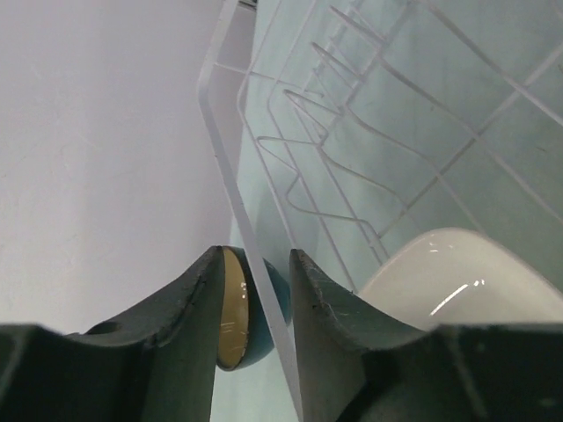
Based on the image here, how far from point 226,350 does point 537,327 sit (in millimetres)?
383

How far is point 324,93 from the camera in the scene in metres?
0.37

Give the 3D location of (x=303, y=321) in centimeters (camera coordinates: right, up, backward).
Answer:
(0.6, -2.9, -9.9)

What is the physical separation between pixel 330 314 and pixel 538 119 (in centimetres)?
19.2

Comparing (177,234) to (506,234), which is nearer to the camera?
(506,234)

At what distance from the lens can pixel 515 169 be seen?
0.22 metres

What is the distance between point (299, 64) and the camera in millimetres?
411

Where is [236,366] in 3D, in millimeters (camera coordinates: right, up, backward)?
(-43, -146, -351)

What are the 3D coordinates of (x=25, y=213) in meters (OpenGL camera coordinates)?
(-0.335, -0.003, -0.469)

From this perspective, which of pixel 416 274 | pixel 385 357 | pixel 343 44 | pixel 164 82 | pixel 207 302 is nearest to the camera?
pixel 385 357

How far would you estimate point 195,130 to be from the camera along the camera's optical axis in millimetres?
573

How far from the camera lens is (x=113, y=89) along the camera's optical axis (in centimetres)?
50.4

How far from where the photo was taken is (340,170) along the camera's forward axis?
34.4 cm

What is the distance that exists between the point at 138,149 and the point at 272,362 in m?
0.34

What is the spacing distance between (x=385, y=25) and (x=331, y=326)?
0.30 m

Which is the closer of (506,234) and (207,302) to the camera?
(207,302)

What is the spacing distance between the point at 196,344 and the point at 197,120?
0.52 metres

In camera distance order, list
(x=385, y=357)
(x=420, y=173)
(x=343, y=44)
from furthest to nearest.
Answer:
(x=343, y=44) > (x=420, y=173) > (x=385, y=357)

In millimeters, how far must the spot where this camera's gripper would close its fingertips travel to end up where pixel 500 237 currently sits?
155

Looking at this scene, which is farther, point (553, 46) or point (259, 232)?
point (259, 232)

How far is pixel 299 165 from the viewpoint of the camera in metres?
0.40

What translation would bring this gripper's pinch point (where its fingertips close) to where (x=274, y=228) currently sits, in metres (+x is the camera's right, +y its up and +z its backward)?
(0.003, -0.001, -0.287)

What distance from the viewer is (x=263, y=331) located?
350mm

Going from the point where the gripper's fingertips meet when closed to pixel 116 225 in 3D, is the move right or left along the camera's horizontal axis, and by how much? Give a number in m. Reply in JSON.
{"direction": "left", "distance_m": 0.227}

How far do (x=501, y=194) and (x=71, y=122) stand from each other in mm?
494

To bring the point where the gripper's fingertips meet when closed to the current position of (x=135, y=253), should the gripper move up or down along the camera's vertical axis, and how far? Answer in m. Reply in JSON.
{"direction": "down", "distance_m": 0.045}

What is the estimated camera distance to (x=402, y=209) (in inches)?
11.13
